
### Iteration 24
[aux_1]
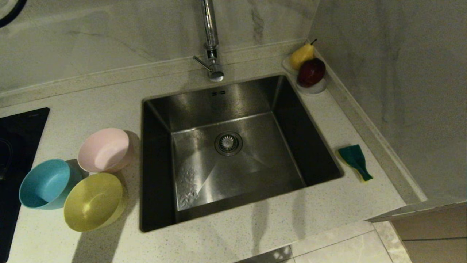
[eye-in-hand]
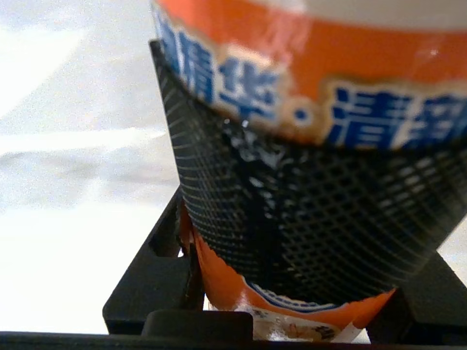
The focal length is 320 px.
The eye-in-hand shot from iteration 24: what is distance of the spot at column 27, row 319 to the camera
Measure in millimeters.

496


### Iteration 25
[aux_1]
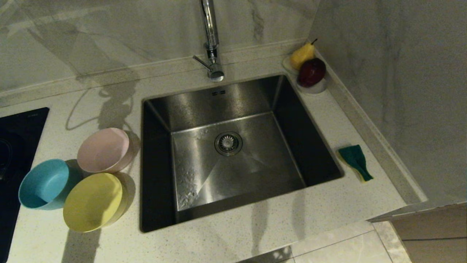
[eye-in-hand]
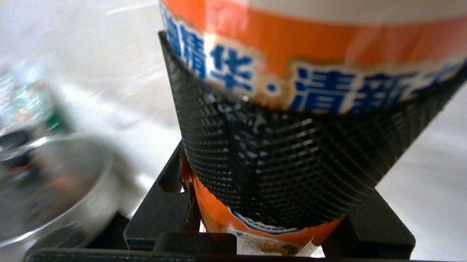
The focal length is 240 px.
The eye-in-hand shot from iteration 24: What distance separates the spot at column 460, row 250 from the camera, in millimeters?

520

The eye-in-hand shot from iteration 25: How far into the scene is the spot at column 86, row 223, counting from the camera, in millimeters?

410

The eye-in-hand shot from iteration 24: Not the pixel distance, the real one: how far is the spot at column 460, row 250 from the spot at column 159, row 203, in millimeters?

507

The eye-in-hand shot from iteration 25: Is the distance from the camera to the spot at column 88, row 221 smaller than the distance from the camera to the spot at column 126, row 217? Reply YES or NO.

YES.

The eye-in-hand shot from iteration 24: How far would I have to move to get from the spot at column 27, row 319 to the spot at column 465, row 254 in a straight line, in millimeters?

730

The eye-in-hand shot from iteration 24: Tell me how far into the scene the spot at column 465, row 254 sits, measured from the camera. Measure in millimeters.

528

